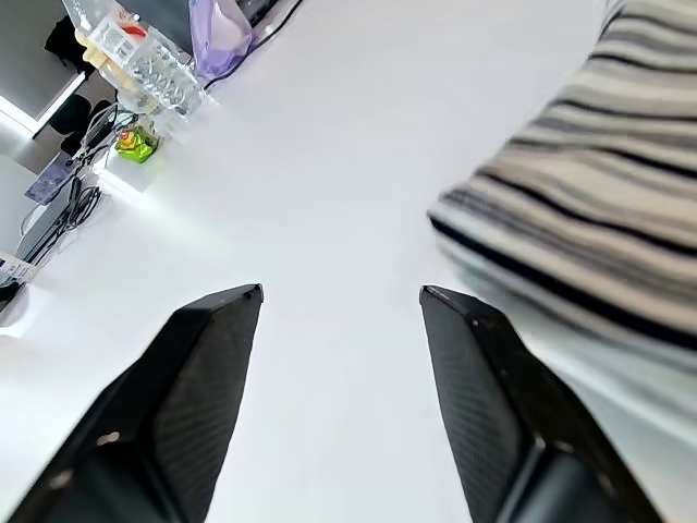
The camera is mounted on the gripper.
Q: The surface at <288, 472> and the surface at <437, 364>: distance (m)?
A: 0.083 metres
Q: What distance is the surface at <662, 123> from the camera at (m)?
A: Estimated at 0.109 metres.
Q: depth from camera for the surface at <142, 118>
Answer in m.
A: Approximately 0.579 metres.
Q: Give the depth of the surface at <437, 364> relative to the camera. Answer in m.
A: I'd estimate 0.091 metres.
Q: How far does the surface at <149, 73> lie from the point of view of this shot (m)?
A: It's about 0.487 metres away.
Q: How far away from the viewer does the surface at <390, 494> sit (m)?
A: Estimated at 0.106 metres.
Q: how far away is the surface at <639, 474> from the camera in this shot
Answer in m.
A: It's roughly 0.081 metres from the lens.
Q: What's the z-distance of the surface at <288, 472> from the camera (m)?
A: 0.131 metres.
